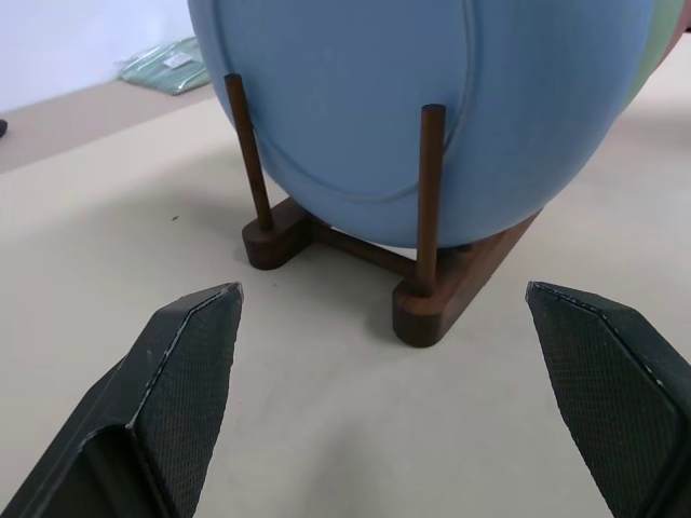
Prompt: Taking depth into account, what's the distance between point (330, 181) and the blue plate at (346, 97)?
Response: 41 mm

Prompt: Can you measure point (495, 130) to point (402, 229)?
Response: 59 mm

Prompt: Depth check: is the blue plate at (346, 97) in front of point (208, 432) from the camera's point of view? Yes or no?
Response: no

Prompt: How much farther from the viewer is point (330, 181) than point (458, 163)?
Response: 46 mm

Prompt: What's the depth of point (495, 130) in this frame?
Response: 130 mm

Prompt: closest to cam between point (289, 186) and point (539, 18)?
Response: point (539, 18)

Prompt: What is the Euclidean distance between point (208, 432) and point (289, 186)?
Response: 148 mm

